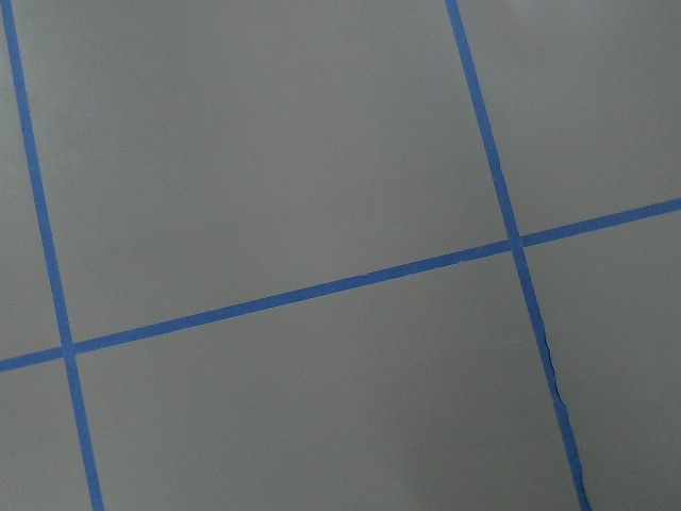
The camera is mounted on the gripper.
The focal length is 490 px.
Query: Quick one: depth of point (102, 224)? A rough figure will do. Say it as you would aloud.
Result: Forty-four centimetres.
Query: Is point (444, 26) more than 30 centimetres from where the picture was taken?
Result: Yes.
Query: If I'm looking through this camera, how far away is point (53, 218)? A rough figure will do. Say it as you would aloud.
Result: Forty-four centimetres.
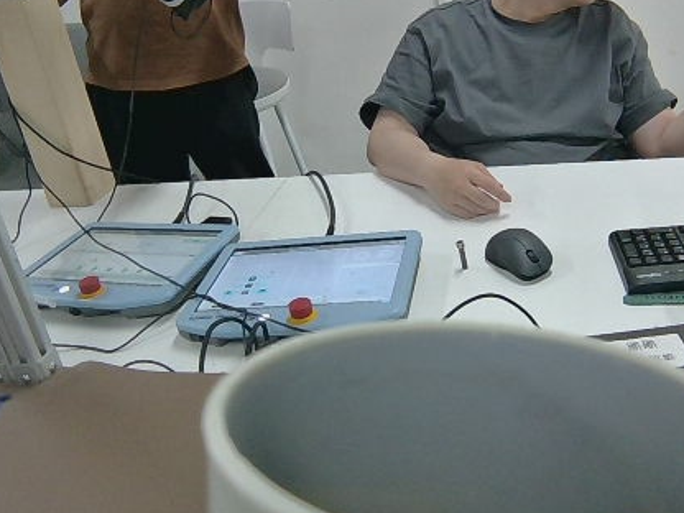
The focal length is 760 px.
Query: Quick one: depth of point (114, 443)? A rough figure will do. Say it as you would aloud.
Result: Sixty-nine centimetres.
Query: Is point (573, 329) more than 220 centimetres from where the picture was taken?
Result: No.
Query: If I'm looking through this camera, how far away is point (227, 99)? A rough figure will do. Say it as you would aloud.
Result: One hundred seventy-nine centimetres.
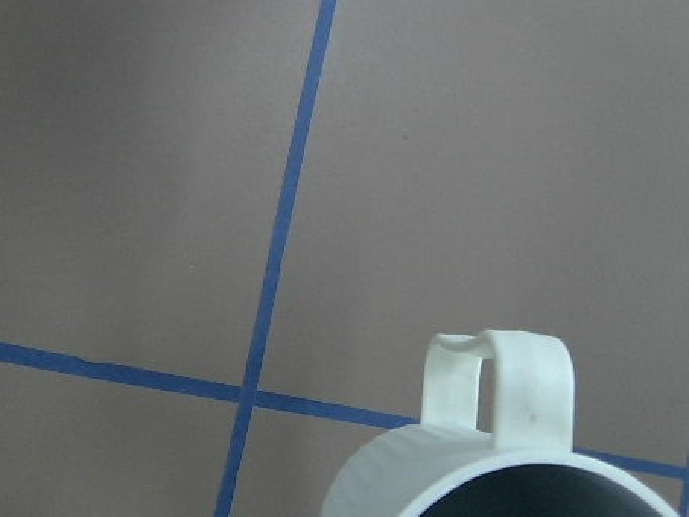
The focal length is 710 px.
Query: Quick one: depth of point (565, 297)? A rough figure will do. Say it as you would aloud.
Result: Fifty-four centimetres.
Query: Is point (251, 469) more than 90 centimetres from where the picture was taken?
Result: No.
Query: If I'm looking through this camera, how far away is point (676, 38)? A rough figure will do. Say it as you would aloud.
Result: Fifty-nine centimetres.
